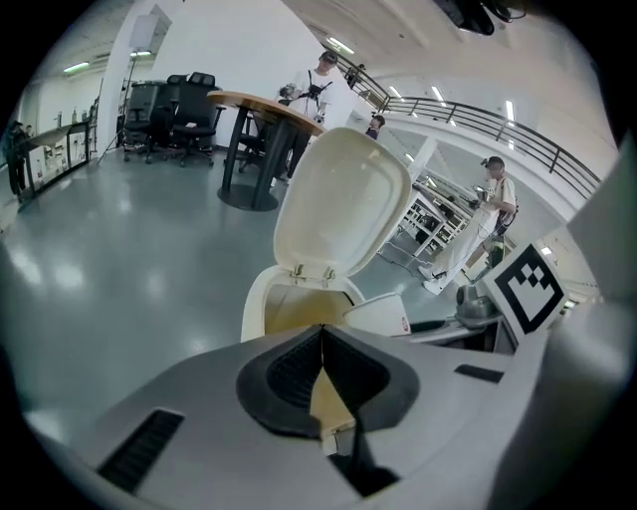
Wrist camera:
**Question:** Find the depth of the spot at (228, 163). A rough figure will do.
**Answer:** ~40 inches

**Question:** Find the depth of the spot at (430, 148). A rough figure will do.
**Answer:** ~101 inches

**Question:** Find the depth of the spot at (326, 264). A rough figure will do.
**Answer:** ~11 inches

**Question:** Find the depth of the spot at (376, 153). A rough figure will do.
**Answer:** ~7 inches

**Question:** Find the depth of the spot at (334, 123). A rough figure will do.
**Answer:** ~98 inches

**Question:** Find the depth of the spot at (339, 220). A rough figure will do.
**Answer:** ~9 inches

